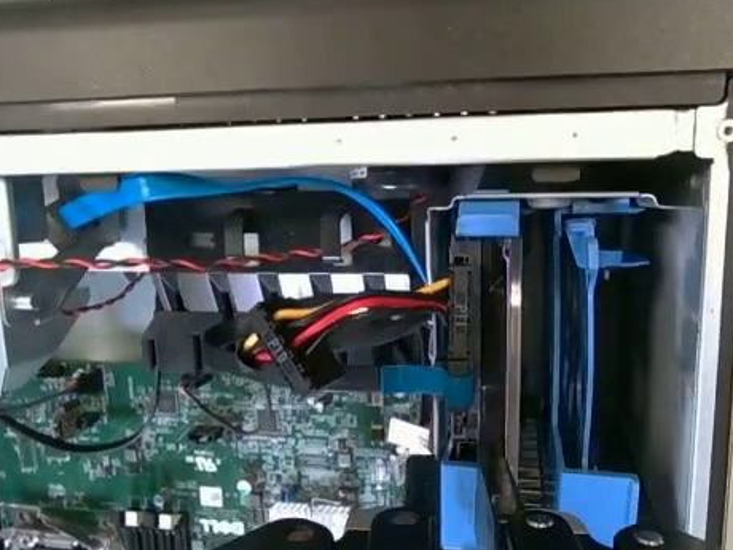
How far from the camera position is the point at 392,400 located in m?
0.32

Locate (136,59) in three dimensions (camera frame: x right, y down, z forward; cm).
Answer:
(-5.9, -5.5, 16.6)

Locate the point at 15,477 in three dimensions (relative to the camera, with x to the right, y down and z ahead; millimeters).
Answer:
(-211, 122, 385)

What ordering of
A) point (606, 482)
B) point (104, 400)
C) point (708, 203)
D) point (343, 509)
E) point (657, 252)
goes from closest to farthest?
point (708, 203) < point (606, 482) < point (657, 252) < point (343, 509) < point (104, 400)

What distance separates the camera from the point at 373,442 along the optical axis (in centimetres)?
32.9

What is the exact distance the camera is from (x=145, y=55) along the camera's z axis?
0.543 ft

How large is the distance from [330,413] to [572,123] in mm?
228

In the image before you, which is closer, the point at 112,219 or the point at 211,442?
the point at 112,219

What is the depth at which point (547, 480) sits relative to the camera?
0.18 m

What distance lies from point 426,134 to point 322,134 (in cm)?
2.6

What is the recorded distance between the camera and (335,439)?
33.3cm

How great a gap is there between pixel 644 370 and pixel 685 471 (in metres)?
0.05

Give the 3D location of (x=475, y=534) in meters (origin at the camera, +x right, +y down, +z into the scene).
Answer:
(0.030, 0.072, 0.169)

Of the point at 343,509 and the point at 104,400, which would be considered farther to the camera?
the point at 104,400

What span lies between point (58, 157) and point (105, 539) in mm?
279

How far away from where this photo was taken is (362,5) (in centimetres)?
15.1

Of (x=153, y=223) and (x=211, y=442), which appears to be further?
(x=211, y=442)

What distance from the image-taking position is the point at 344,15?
0.499 feet

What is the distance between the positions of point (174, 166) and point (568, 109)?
0.10 metres

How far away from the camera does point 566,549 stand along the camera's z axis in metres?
0.09

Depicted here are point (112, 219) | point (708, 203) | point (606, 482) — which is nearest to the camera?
point (708, 203)

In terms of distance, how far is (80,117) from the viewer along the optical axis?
174mm

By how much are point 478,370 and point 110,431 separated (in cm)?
26.9
